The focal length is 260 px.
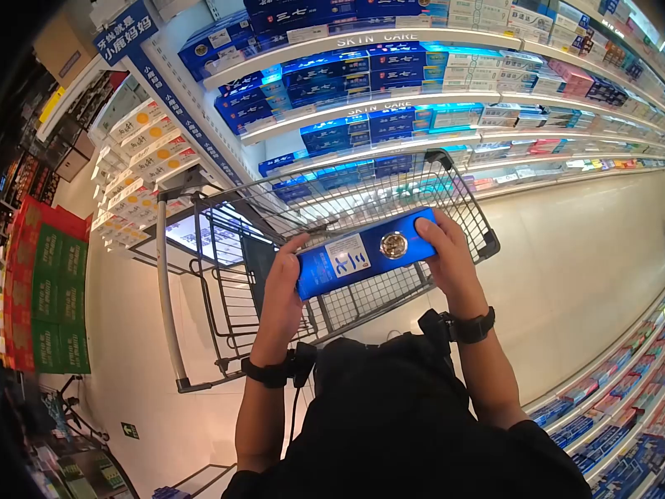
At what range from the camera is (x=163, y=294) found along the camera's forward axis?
472 mm

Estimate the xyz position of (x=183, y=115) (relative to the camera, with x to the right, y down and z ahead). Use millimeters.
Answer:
(-363, -319, 476)

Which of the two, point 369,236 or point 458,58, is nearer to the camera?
point 369,236

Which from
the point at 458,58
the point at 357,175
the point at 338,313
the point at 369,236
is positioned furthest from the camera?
the point at 357,175

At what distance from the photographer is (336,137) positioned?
80.9 cm

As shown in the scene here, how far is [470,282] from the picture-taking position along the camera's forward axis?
0.274 meters

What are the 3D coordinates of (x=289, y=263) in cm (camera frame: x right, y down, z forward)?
(-5.1, 1.6, 29.8)

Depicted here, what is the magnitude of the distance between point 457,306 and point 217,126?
696 mm

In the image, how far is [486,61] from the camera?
1.669ft

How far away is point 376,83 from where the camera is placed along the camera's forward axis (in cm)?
60.4

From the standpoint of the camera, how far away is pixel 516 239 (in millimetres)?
1226

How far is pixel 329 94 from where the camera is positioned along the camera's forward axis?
625 mm

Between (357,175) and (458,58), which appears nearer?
(458,58)

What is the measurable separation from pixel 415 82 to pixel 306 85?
315 millimetres

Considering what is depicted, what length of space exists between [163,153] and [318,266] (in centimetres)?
60.2

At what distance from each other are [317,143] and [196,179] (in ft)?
1.442

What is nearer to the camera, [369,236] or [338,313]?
[369,236]

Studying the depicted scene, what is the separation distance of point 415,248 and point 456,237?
0.178 ft

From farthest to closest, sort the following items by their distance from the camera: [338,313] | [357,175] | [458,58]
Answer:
1. [357,175]
2. [338,313]
3. [458,58]

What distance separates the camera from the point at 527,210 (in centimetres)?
114.8

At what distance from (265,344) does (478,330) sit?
0.888 feet

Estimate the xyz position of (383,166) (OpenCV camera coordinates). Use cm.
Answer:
(20.9, -35.0, 101.7)

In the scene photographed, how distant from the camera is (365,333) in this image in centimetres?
131.3
